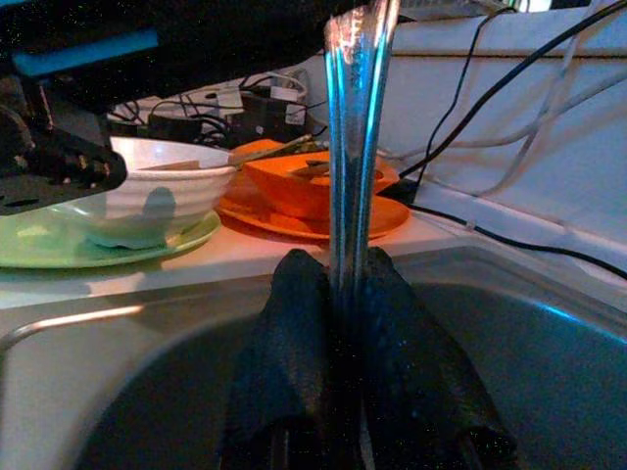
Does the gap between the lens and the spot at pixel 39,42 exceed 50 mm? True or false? True
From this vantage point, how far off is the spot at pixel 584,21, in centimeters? 32 cm
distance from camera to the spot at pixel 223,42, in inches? 3 in
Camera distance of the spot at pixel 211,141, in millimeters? 625 mm
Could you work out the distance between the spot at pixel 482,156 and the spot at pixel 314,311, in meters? 0.43 m
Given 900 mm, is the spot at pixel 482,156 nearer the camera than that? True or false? True
